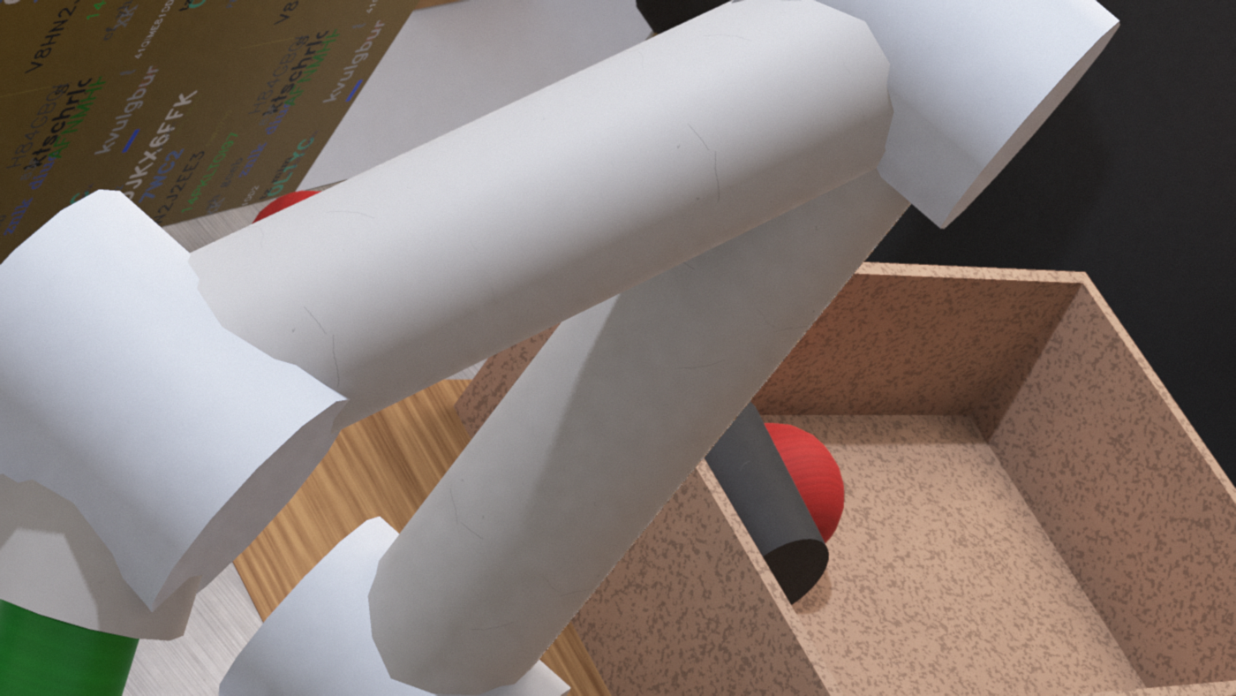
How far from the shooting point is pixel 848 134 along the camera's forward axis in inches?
44.73

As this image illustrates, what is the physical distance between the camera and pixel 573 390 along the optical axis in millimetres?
1235

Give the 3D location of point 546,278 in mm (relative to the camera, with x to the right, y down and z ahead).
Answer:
(-24, -23, 1104)

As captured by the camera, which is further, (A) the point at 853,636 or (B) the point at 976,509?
(B) the point at 976,509

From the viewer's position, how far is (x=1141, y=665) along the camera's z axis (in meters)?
1.873

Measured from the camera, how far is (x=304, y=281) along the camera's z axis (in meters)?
1.078

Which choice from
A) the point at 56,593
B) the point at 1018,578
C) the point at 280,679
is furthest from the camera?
the point at 1018,578

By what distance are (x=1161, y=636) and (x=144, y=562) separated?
3.064 ft

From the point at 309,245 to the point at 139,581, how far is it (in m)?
0.123

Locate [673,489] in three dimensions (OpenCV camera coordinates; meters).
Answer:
(0.021, 0.054, 1.260)

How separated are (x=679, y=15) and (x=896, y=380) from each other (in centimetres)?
24.7

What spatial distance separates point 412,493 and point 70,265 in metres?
0.605

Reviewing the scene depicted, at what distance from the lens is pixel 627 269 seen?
1122mm

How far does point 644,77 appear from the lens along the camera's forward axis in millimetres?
1121

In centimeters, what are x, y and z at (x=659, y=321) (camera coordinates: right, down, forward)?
(1.5, -1.0, 121.0)

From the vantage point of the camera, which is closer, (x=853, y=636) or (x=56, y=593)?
(x=56, y=593)

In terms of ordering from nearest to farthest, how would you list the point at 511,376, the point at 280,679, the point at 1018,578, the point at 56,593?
the point at 56,593 → the point at 280,679 → the point at 511,376 → the point at 1018,578

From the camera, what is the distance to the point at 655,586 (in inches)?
62.99

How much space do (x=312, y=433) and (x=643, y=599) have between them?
1.792 ft

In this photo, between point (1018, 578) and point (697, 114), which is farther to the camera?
point (1018, 578)

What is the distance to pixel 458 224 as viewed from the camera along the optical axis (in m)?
1.091

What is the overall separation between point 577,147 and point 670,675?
0.536m

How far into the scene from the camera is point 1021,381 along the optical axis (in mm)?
1943
